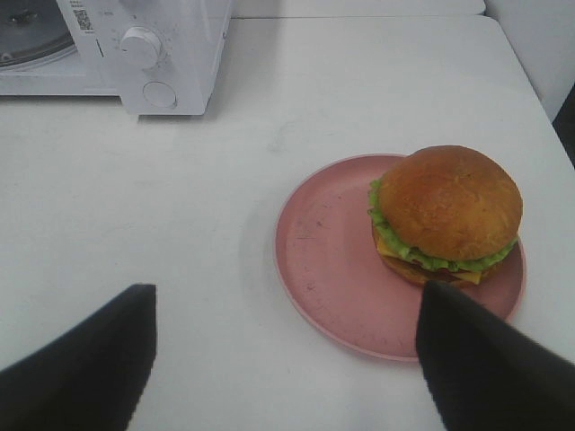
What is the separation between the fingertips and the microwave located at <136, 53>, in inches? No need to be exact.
16 inches

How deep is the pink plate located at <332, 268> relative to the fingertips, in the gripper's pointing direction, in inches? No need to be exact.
10 inches

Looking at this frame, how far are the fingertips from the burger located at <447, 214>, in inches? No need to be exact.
9 inches

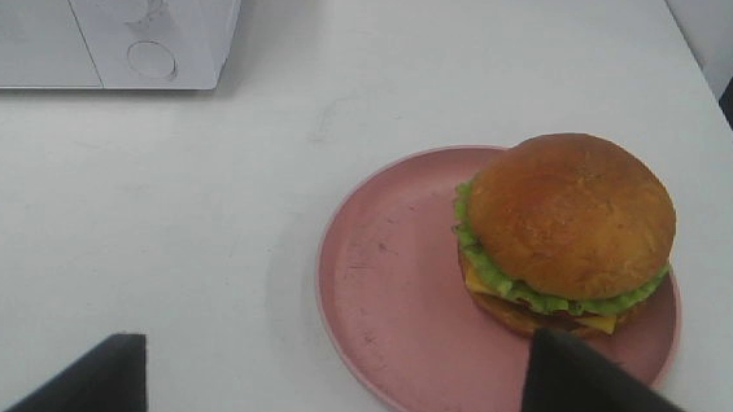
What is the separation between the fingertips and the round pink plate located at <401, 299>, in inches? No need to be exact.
11 inches

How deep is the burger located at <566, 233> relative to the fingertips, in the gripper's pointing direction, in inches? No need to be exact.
8 inches

